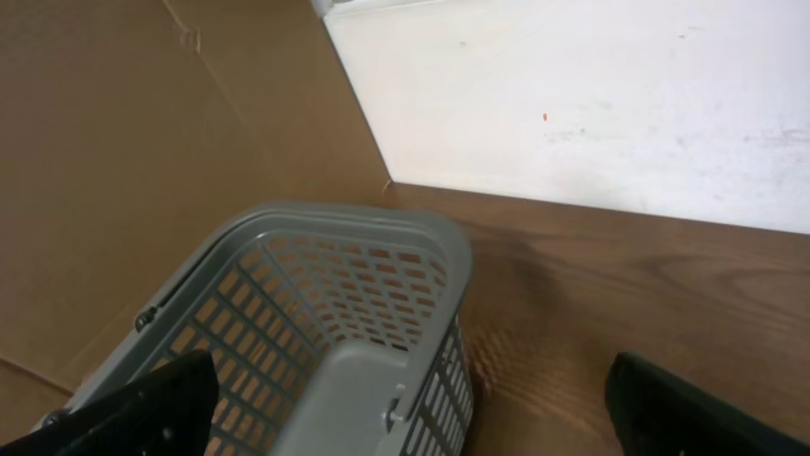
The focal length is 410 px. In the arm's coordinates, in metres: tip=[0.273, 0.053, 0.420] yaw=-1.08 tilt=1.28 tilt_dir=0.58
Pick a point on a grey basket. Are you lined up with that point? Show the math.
Grey basket: at (317, 293)
Where the gripper would land if it went straight down: below the image
Offset right in the image ≈ -0.203 m
Offset up in the image ≈ 0.278 m
Image right, in the arm's axes = (cos(yaw), sin(yaw)) = (cos(-1.08), sin(-1.08)) = (0.471, -0.882)
Image up, in the arm's axes = (-sin(yaw), cos(yaw)) = (0.882, 0.471)
Move = offset right × image right + offset up × image up = -0.203 × (0.471, -0.882) + 0.278 × (0.882, 0.471) = (0.150, 0.310) m
Goal = tip + move = (0.273, 0.053) + (0.150, 0.310) = (0.423, 0.363) m
Distance to move = √(0.150² + 0.310²) = 0.344 m
Lined up (within 0.02 m)? 0.344 ≥ 0.02, so no
